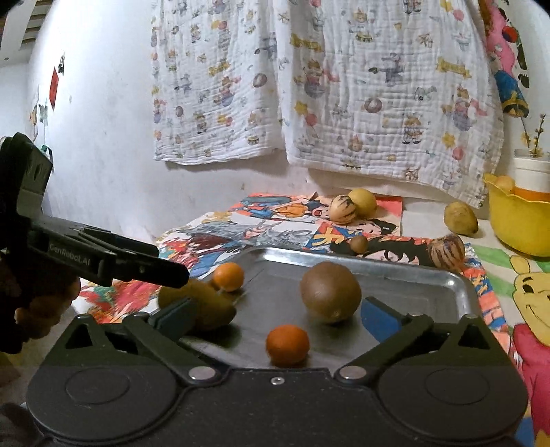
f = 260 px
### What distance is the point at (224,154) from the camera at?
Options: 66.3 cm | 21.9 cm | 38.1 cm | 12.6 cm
66.3 cm

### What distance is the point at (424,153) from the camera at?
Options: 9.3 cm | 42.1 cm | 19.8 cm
42.1 cm

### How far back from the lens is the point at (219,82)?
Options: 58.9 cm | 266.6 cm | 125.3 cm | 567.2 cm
58.9 cm

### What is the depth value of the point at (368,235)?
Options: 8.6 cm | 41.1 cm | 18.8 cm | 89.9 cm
41.1 cm

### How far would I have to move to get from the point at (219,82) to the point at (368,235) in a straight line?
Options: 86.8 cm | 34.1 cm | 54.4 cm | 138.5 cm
54.4 cm

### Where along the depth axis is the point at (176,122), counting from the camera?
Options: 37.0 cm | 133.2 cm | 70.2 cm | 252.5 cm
70.2 cm

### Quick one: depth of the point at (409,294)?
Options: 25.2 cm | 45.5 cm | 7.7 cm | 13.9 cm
25.2 cm

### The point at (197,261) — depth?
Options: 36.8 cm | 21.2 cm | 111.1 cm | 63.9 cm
36.8 cm

